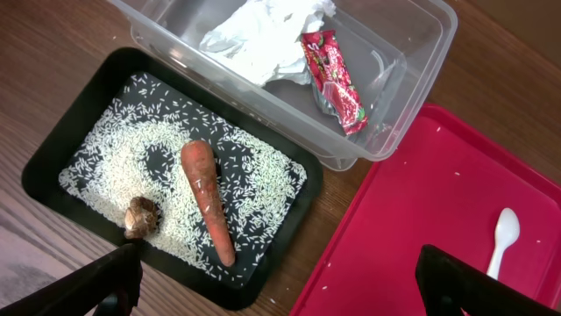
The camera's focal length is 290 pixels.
> If I wanted my jaws lined up with the white spoon, how far would I slide sideways?
Right by 0.298m.
> Estimate the left/right move needed to align the gripper with the red tray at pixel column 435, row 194.
Right by 0.203m.
> my fingertips and the carrot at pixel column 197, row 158, less than 0.58m apart? Answer yes or no.
Yes.
> From the fingertips, how far forward (along the gripper axis) is the red tray?
0.243m.
